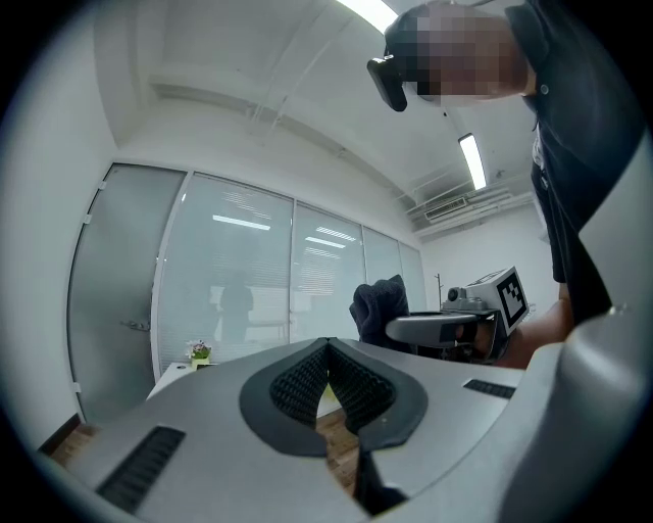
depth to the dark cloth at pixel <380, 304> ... 162 mm.
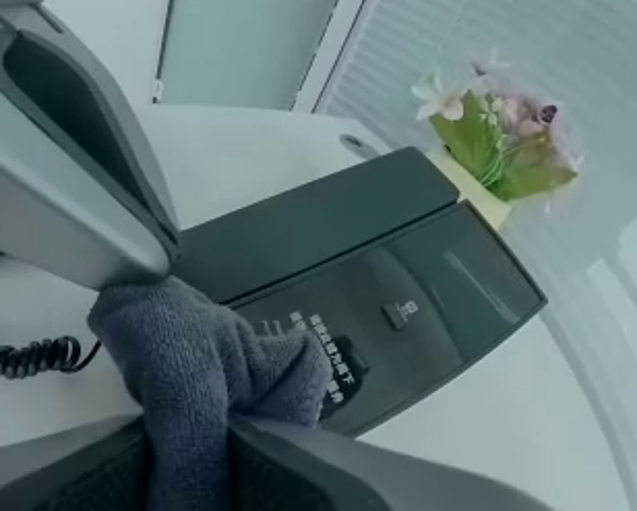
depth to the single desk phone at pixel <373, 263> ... 158 mm.
